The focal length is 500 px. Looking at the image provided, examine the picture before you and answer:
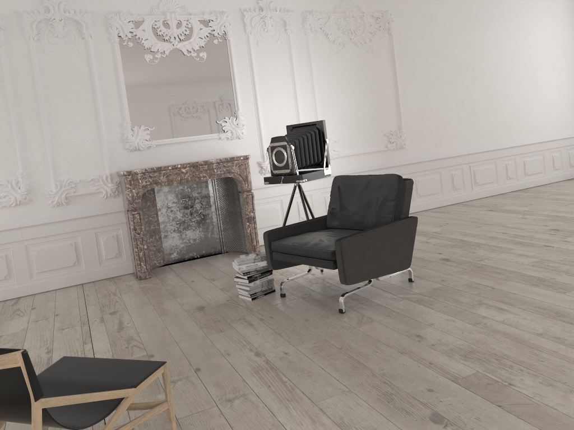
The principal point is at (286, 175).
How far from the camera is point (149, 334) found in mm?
3845

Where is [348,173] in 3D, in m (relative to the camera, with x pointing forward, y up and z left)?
(7.16, 0.02, -0.90)

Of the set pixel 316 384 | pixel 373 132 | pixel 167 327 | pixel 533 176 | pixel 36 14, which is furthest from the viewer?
pixel 533 176

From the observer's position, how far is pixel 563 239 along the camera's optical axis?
5.09m

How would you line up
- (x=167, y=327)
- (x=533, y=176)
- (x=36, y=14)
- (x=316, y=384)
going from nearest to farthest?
(x=316, y=384), (x=167, y=327), (x=36, y=14), (x=533, y=176)

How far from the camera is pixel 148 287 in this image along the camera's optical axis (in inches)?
206

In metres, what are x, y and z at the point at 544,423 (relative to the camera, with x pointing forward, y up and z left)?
(2.16, -1.08, -1.12)

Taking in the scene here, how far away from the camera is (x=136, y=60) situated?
597 centimetres

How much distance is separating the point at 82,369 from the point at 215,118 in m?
4.34

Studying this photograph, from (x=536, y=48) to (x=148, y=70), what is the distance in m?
6.75

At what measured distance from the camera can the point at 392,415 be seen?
2.37m

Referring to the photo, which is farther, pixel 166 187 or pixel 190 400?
pixel 166 187

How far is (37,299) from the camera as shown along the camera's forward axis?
209 inches

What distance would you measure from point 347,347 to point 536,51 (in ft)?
25.1

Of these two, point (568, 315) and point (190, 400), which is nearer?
point (190, 400)

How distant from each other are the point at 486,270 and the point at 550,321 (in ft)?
3.98

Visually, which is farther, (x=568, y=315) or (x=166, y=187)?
(x=166, y=187)

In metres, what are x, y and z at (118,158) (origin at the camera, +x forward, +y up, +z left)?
(5.90, 0.20, 2.01)

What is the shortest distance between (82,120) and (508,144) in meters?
6.76

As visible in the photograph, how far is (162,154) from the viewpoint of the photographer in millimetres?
6111

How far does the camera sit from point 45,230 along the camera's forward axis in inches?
219

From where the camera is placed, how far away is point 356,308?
386cm

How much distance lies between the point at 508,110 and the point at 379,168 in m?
2.86
